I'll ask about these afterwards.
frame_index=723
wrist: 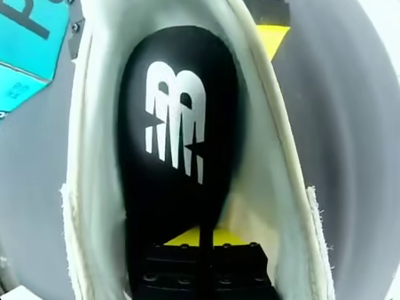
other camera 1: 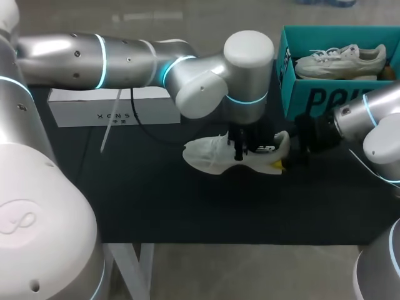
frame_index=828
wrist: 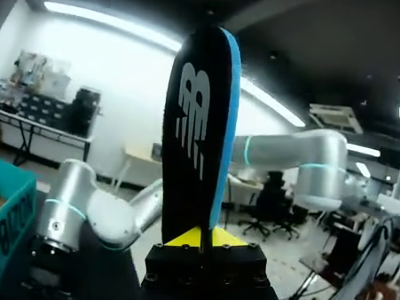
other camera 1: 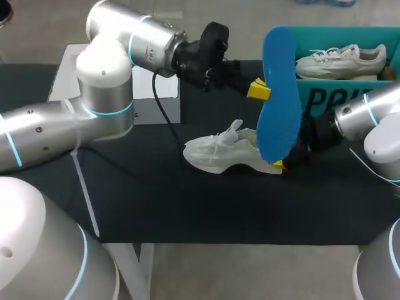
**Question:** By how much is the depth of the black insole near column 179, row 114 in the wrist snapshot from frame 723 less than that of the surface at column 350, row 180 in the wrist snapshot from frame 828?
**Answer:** 35.3 centimetres

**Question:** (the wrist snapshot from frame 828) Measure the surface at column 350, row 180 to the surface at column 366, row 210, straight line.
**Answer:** 17.4 centimetres

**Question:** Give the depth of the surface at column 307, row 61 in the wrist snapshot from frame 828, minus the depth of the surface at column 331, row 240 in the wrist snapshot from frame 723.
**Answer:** 268.5 centimetres

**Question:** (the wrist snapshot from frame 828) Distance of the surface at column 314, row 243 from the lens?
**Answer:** 323.0 centimetres

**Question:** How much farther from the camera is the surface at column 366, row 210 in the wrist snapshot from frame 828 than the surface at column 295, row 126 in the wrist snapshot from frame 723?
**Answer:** 33.1 centimetres

